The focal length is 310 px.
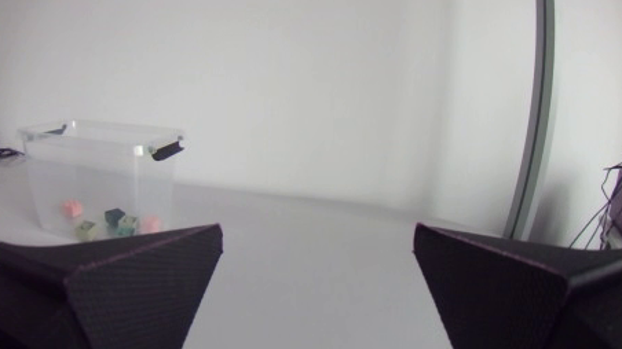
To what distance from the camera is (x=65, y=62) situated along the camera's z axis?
0.698m

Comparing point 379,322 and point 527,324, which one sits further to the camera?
point 379,322

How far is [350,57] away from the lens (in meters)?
0.748

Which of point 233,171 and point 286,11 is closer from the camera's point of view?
point 286,11

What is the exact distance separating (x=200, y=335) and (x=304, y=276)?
19.1cm

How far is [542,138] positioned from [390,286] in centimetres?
48.8

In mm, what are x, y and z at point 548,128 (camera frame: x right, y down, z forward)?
(529, -93, 547)

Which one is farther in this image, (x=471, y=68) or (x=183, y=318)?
(x=471, y=68)

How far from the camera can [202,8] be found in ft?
2.286

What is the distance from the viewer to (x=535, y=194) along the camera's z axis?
59.1cm

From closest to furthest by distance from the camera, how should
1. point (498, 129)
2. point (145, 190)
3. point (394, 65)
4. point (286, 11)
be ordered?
point (145, 190) → point (286, 11) → point (394, 65) → point (498, 129)

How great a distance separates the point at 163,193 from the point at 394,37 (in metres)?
0.657

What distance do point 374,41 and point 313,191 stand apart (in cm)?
42.6

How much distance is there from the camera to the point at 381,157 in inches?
32.14

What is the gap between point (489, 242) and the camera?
7.2cm

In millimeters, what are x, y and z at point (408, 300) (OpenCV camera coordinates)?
(135, 181, 405)

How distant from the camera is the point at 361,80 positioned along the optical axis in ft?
2.508

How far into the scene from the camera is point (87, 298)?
47 mm

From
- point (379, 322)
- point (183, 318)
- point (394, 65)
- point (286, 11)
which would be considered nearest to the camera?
point (183, 318)

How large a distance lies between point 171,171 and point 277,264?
0.787 ft

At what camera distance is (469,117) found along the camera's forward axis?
31.50 inches

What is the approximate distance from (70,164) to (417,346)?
1.704 feet

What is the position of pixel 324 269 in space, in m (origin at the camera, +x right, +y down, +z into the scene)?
(0.020, 0.150, 0.473)
